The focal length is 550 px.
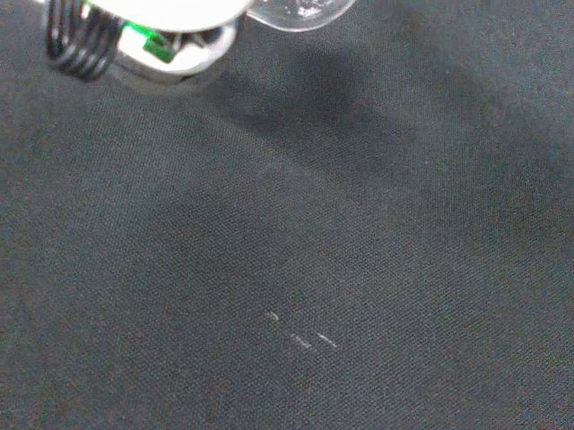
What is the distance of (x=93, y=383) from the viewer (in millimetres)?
124

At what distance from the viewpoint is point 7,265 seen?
13.0 centimetres

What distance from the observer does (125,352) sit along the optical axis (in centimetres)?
12.8

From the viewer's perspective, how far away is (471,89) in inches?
7.20

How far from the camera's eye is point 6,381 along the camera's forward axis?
0.121m

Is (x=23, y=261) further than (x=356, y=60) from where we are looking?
No

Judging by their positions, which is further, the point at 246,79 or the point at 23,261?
the point at 246,79

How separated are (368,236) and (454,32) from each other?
0.086m

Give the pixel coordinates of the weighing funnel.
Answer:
(300, 10)

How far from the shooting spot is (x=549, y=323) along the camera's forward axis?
0.509 ft

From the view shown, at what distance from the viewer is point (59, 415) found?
12.1 cm

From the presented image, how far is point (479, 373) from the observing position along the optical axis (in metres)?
0.145

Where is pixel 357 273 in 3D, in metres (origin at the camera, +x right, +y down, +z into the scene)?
(0.018, 0.016, 0.148)

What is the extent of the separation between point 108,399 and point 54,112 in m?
0.076

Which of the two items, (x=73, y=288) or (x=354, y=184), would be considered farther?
(x=354, y=184)

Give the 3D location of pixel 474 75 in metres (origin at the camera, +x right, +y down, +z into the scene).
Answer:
(0.062, -0.047, 0.185)

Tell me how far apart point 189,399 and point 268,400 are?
18 millimetres

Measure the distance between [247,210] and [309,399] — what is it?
0.168 ft
